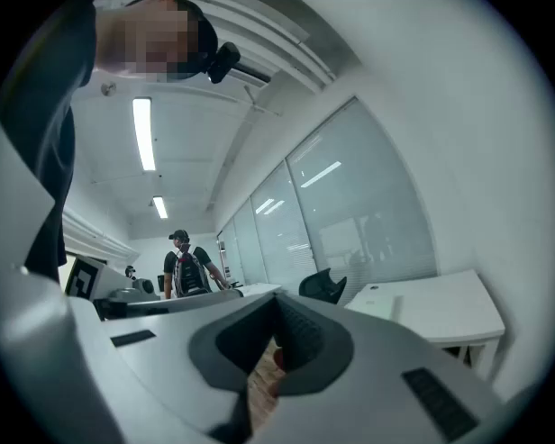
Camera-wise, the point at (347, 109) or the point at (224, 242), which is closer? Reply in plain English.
From the camera's viewpoint, the closer of the point at (347, 109) and the point at (224, 242) is the point at (347, 109).
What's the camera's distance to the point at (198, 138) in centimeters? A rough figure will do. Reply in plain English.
The estimated depth of the point at (198, 138) from the camera is 204 centimetres.
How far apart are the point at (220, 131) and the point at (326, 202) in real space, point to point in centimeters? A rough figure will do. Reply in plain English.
Straight-line distance, the point at (220, 131) to the point at (326, 202): 224 centimetres.
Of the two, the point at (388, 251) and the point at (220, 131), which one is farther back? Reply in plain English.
As for the point at (388, 251) and the point at (220, 131), the farther away is the point at (220, 131).
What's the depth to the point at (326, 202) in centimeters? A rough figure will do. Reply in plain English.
The point at (326, 202) sits 129 centimetres from the camera.
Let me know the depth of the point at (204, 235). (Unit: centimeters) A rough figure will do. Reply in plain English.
Along the camera's viewing axis, the point at (204, 235) is 429 centimetres out.
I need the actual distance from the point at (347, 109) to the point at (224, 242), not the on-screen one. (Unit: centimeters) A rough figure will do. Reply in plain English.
As the crow flies, the point at (347, 109) to the point at (224, 242) is 396 centimetres.
